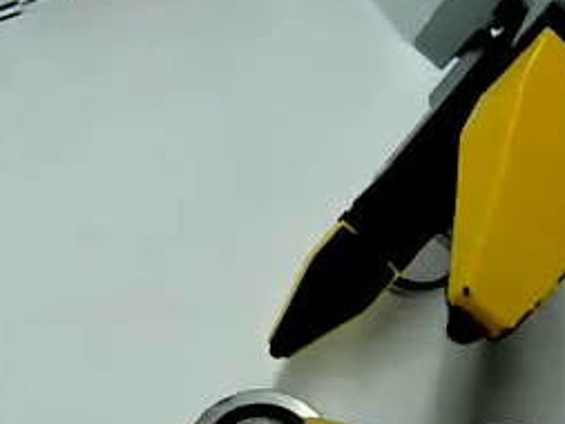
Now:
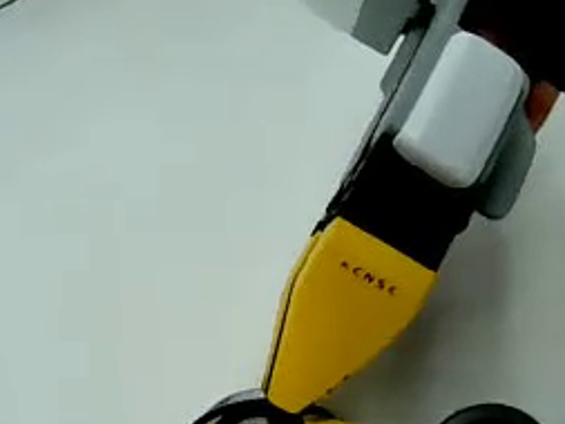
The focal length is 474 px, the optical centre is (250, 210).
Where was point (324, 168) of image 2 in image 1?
[353, 185]
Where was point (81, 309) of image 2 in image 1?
[98, 294]
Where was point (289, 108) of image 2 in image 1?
[322, 124]
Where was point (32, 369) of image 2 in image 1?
[41, 348]
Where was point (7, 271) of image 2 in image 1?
[25, 249]
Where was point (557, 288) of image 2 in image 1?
out of view
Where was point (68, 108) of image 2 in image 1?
[100, 101]
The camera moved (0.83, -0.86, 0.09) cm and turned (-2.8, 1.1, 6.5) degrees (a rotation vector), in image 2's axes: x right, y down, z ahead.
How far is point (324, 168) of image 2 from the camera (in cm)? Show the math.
Same point in image 1: (353, 185)
Lens distortion: small
With the camera's turn undone = (353, 185) rotated by (2.8, -1.1, -6.5) degrees = (339, 151)
Disparity in y = 151 - 168 = -17 px
Pixels from centre = 151 - 210 = -59 px
Depth = (focal length · move down - pixels from centre · move ahead) / disparity = (474 · (-0.86) - (-59) · 0.09) / (-17) = (-407.64 - (-5.31)) / (-17) = -402.33 / (-17) = 23.7 cm
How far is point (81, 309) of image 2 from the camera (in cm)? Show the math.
Same point in image 1: (98, 294)
Lens distortion: too large to triangulate
Estimated depth ≈ 18.9 cm
